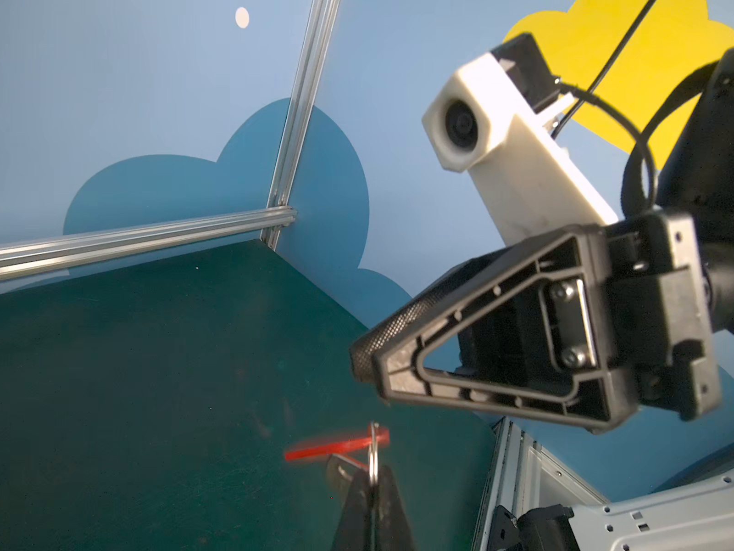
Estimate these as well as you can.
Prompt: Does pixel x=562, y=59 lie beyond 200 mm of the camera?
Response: yes

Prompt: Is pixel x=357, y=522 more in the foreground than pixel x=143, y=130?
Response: yes

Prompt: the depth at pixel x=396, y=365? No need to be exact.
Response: about 104 mm

